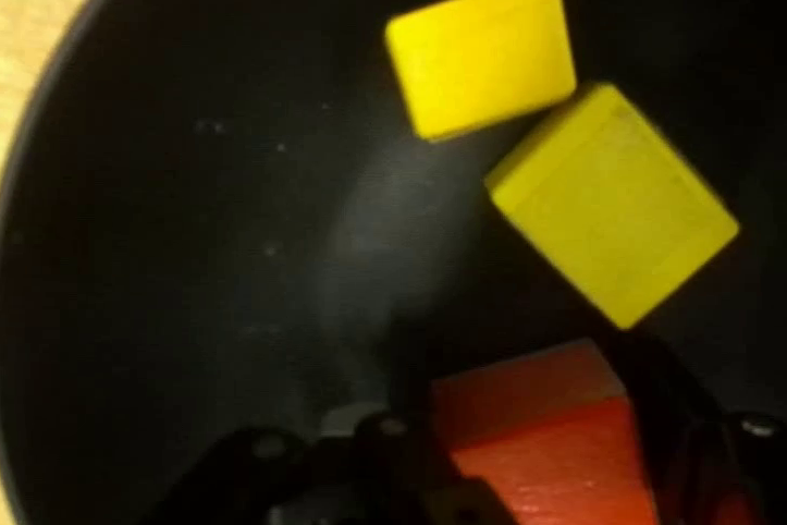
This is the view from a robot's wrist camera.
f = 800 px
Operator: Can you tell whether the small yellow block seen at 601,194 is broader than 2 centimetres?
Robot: Yes
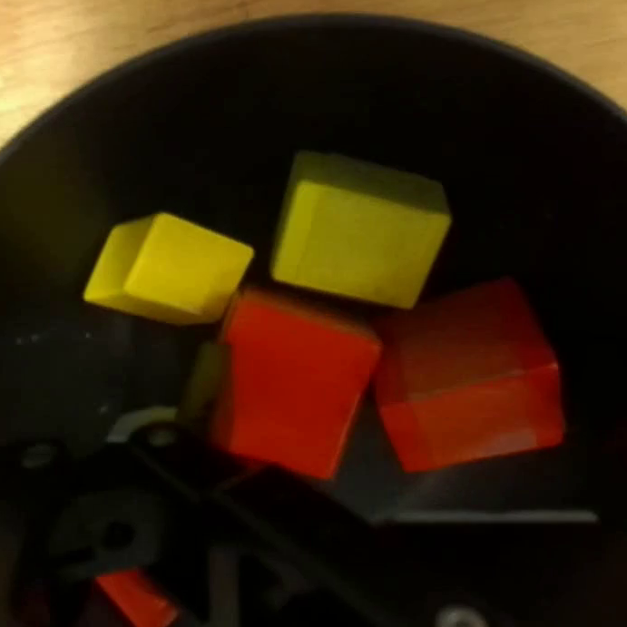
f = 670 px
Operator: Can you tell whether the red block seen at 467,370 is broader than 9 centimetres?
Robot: No
